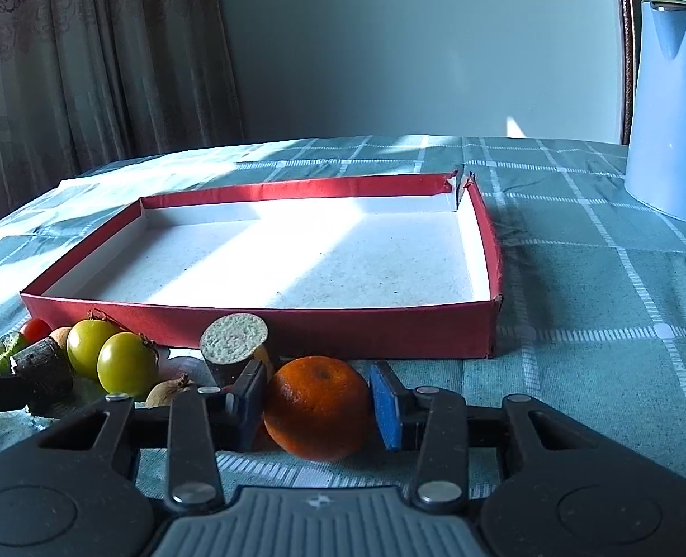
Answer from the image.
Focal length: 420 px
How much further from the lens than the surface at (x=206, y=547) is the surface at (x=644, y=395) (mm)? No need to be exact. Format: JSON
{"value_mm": 114}
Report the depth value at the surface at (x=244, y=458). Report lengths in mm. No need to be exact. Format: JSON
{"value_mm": 160}
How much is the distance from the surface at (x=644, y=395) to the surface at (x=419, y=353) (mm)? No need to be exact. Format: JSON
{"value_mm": 120}
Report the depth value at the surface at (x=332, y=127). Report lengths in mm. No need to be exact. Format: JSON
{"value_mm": 1232}
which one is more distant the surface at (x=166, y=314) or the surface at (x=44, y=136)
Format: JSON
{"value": "surface at (x=44, y=136)"}
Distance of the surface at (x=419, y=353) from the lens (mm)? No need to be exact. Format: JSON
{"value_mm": 204}
